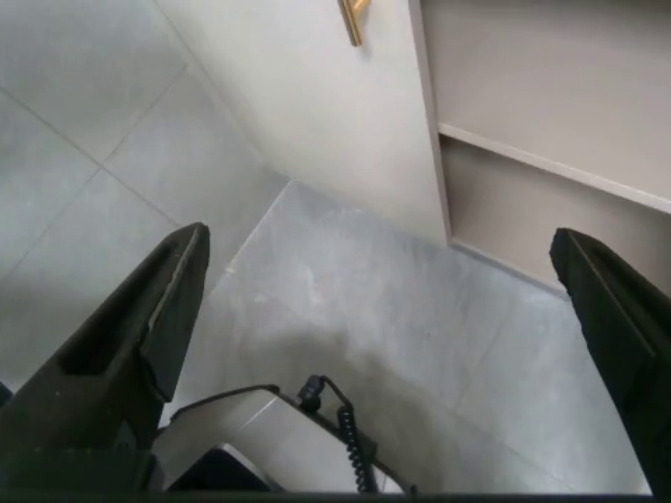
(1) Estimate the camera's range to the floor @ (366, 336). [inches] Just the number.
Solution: 34.9
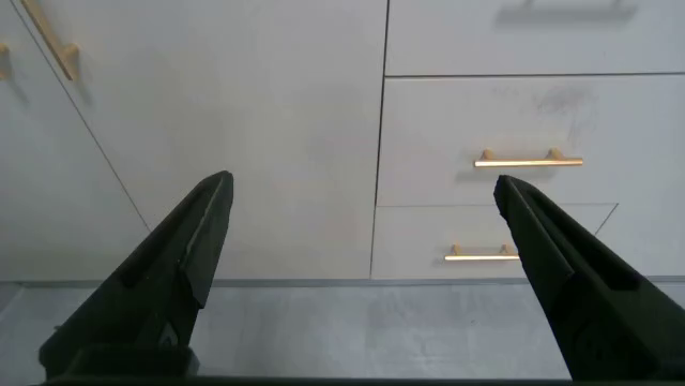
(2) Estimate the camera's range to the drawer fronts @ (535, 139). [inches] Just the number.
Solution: 20.2
